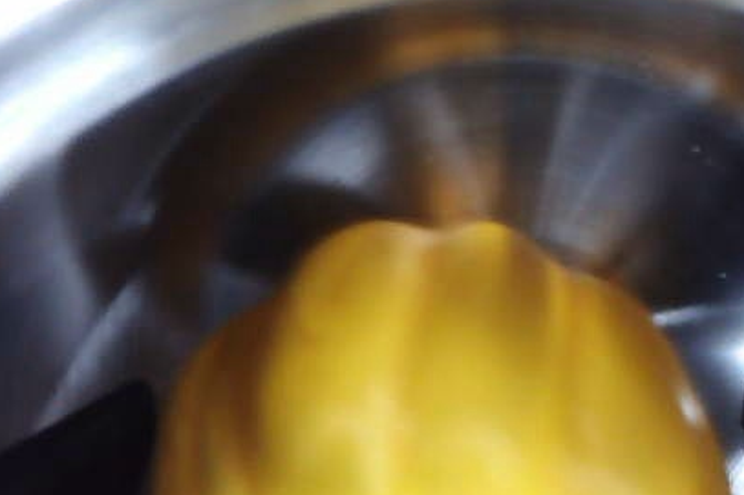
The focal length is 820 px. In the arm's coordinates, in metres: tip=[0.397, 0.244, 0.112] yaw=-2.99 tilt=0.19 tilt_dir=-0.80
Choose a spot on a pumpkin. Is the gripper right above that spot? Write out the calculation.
Pumpkin: pixel (452, 448)
Where the gripper would land: (454, 405)
Error right in the picture ≈ 0.002 m
Error up in the picture ≈ 0.008 m, after correcting for the viewing angle (in raw pixels, the point is below the landing spot)
Picture right, in the arm's axes = (cos(yaw), sin(yaw)) = (cos(-2.99), sin(-2.99)) = (-0.989, -0.151)
Picture up, in the arm's axes = (-sin(yaw), cos(yaw)) = (0.151, -0.989)
Move = error right · picture right + error up · picture up = 0.002 · (-0.989, -0.151) + 0.008 · (0.151, -0.989) = (-0.001, -0.008) m
Target = tip + move = (0.397, 0.244) + (-0.001, -0.008) = (0.396, 0.236) m
Distance to move = √((-0.001)² + (-0.008)²) = 0.008 m
Lined up (within 0.02 m)? 0.008 < 0.02, so yes
